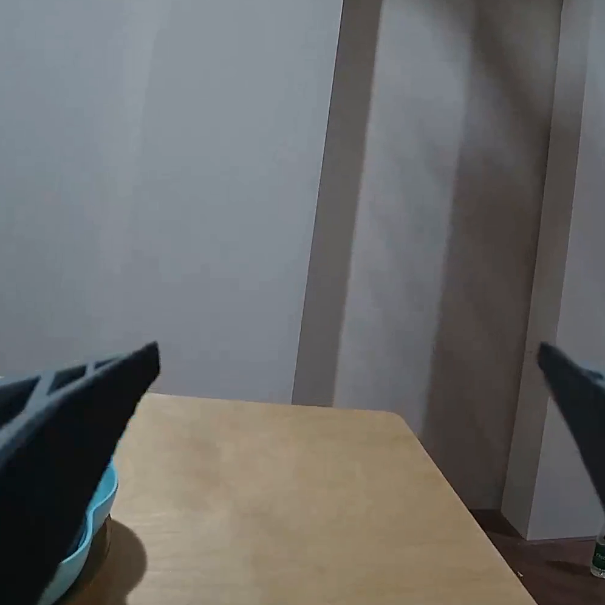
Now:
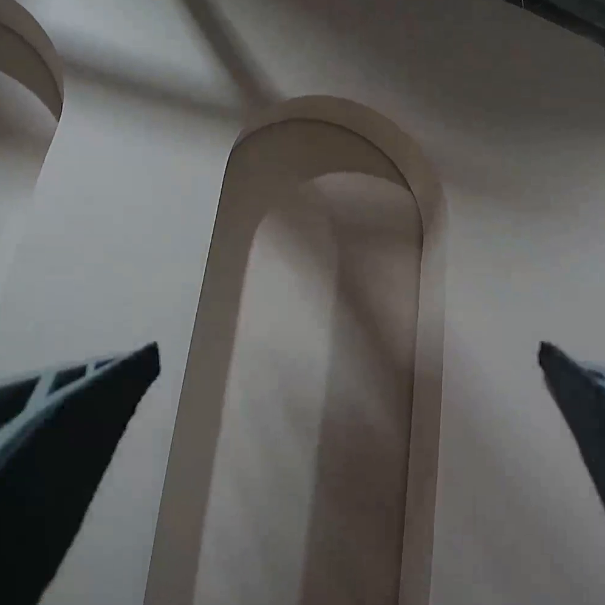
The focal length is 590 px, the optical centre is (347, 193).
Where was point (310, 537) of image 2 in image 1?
[447, 270]
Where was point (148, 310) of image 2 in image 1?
[290, 59]
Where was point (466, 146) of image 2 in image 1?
out of view
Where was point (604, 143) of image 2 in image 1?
out of view
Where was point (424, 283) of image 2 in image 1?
[565, 32]
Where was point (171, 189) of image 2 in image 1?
out of view
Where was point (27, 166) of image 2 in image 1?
out of view
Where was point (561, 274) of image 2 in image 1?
out of view
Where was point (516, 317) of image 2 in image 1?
out of view
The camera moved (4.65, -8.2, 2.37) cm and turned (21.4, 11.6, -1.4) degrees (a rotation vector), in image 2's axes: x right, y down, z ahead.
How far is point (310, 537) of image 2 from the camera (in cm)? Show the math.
In image 1: (447, 270)
Lens distortion: too large to triangulate
Estimated depth ≈ 168.4 cm
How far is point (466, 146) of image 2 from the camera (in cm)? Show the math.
In image 1: out of view, so can't triangulate
Estimated depth ≈ 223.3 cm
